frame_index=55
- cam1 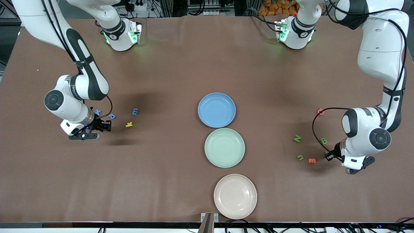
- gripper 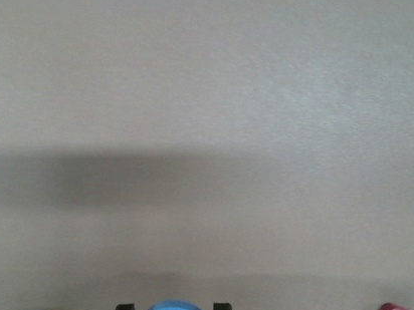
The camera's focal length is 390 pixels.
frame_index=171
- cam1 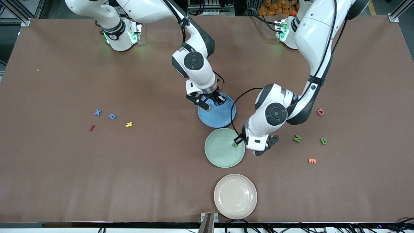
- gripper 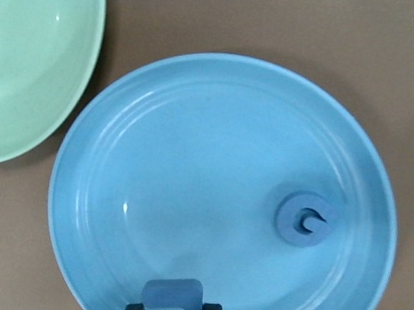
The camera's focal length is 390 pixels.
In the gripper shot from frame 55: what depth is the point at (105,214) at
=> 7.9 inches
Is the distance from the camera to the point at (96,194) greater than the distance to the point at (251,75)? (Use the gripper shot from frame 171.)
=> yes
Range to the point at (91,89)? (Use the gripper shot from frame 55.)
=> 7.8 inches
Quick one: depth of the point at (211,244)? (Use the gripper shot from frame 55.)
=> 8.0 inches
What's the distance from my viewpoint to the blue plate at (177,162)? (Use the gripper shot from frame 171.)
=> 9.4 inches
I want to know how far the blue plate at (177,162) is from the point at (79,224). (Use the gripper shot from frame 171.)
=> 3.0 inches
